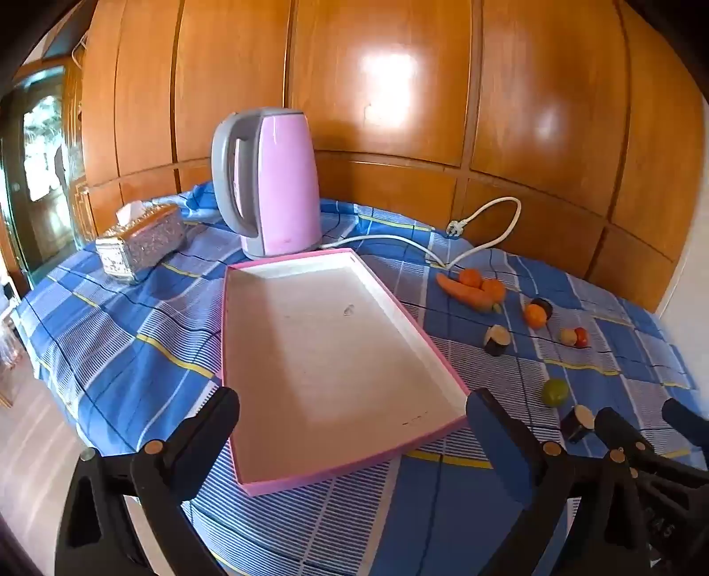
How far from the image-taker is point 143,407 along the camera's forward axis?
0.192m

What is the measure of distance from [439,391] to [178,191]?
84.2cm

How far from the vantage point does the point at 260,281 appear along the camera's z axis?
367mm

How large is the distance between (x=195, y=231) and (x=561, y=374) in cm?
71.5

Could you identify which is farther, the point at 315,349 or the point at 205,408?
the point at 315,349

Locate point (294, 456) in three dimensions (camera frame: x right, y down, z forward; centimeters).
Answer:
(-4.3, 11.1, 18.1)

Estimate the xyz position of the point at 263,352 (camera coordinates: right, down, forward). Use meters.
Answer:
(-0.090, 0.044, 0.263)

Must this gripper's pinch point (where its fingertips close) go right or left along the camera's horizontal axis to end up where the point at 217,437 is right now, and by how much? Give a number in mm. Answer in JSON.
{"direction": "left", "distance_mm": 48}

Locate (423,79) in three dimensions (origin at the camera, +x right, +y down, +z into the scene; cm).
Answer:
(13.7, -43.7, 36.9)

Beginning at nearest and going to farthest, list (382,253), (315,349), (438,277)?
(315,349), (438,277), (382,253)

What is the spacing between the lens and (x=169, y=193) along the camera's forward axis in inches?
25.43

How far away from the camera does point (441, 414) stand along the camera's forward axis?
21.6cm

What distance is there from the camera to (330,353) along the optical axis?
269 millimetres

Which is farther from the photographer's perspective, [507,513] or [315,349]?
[315,349]

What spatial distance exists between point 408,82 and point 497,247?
15.54 inches

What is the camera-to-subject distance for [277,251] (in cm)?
40.3

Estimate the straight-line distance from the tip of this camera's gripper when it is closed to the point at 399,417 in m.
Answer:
0.109

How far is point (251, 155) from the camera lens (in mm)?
313

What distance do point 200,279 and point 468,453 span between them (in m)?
0.422

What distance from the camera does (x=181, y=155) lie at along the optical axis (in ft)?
1.861

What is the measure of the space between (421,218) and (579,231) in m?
0.385

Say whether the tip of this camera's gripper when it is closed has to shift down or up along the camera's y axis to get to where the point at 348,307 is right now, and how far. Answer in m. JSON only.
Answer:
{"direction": "up", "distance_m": 0.037}

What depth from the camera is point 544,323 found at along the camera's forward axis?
1.064ft

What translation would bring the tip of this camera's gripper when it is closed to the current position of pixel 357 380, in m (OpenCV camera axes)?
(0.006, 0.031, 0.114)

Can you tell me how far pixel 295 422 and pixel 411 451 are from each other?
0.096 meters

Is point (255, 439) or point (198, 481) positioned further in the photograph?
point (255, 439)

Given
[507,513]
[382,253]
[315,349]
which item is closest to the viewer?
[507,513]
